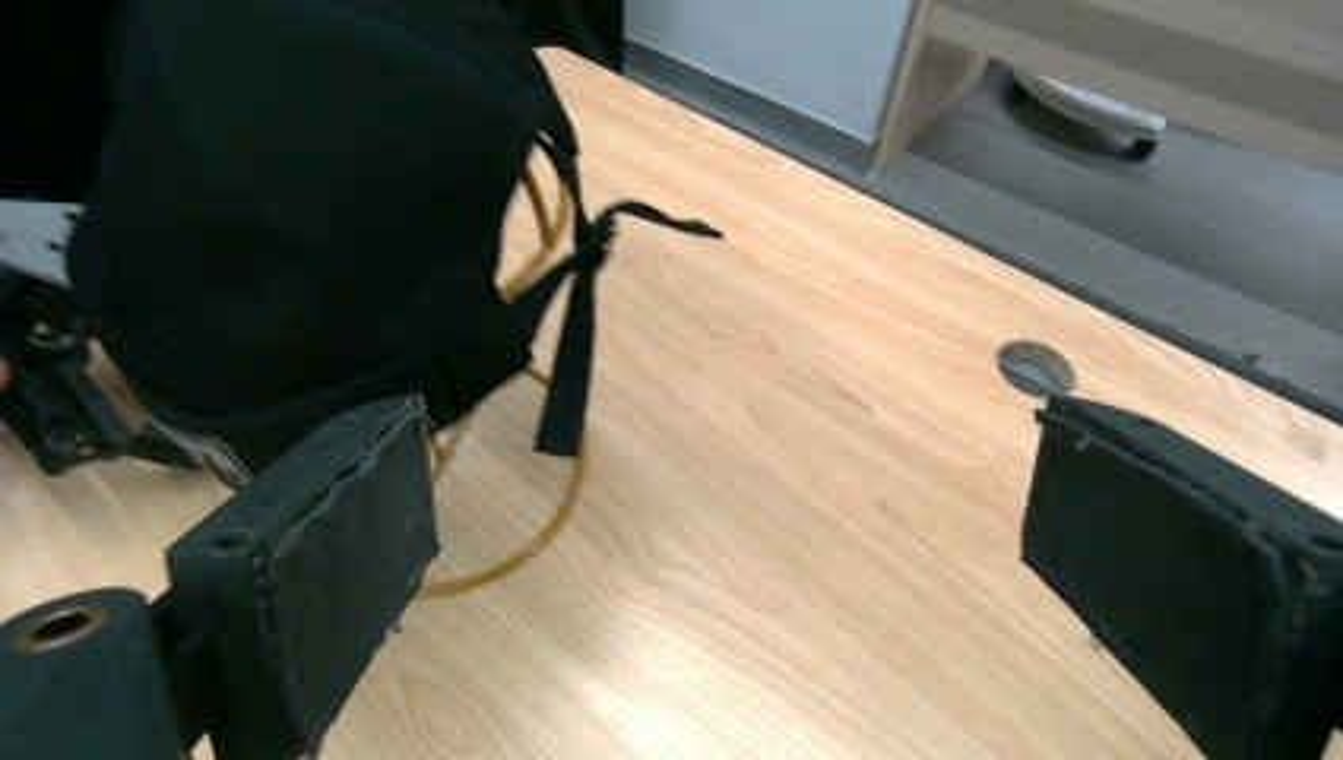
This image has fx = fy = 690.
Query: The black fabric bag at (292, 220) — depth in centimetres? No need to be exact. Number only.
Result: 16
